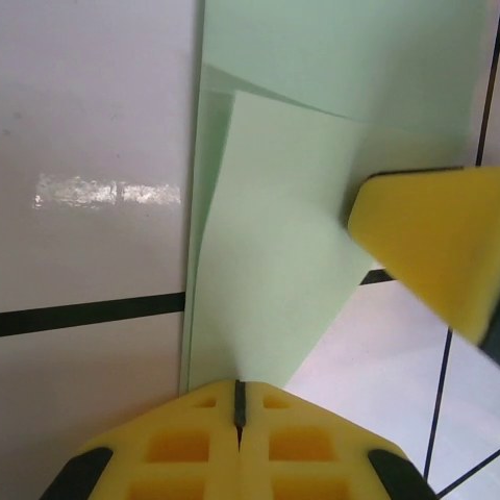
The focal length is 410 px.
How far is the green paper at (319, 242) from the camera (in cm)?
10.1
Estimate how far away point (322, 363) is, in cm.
11.2
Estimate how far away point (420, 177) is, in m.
0.088
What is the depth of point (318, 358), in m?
0.110
